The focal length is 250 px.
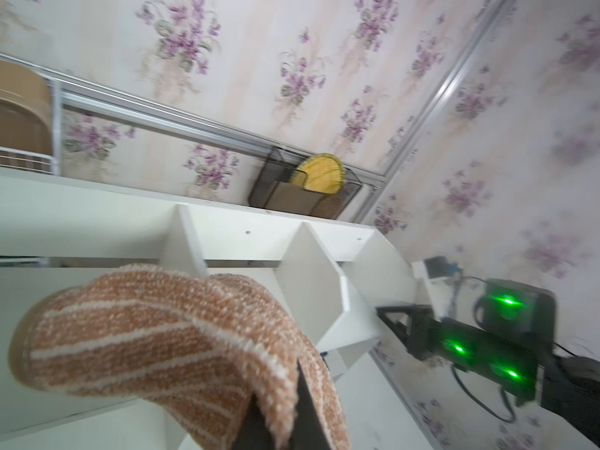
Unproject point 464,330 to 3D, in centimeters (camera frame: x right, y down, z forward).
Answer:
(23.0, 13.9, 37.5)

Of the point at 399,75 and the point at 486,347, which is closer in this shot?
the point at 486,347

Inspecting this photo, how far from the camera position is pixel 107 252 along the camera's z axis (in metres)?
0.261

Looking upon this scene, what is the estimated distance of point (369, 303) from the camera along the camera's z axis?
506mm

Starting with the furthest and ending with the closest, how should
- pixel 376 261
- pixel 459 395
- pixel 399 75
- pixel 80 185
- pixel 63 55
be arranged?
pixel 459 395 → pixel 399 75 → pixel 376 261 → pixel 63 55 → pixel 80 185

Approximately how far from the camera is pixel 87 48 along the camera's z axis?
0.324 m

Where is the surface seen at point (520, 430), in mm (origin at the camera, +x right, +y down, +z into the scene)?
(509, 447, 631)

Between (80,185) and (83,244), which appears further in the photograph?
(83,244)

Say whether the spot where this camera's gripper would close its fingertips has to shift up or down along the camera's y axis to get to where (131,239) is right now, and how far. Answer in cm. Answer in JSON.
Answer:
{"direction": "up", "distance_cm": 3.5}

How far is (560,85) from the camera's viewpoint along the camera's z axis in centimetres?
61.2

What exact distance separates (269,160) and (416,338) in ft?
1.321

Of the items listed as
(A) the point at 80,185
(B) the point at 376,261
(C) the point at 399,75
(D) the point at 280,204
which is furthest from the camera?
(C) the point at 399,75

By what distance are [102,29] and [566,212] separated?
931 mm

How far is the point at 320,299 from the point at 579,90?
2.401ft

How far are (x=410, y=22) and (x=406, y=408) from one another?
89.0cm

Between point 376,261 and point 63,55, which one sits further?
point 376,261

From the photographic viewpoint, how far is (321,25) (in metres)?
0.480

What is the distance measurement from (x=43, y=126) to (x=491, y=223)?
0.888 meters

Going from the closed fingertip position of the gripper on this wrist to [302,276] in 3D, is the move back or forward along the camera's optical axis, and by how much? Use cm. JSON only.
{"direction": "forward", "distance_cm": 28.2}

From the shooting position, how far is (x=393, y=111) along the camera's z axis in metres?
0.718

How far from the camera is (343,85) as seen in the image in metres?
0.585

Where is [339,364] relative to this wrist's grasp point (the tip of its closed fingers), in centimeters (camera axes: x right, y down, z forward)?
(8.7, 22.0, 43.6)

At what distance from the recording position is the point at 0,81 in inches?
8.85

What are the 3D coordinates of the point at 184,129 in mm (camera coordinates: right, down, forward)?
(-196, -151, 409)

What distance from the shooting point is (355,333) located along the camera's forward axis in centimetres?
43.0

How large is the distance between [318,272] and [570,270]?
2.030 ft

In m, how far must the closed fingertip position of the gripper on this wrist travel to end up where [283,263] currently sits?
0.319
